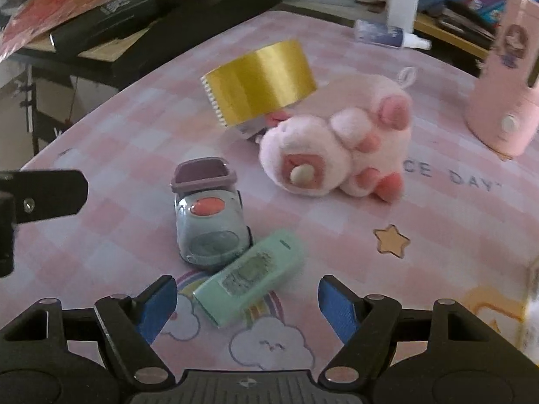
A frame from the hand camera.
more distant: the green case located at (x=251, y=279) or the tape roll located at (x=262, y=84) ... tape roll
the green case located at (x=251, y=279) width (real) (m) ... 0.024
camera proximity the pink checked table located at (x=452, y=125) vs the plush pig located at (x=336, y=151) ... plush pig
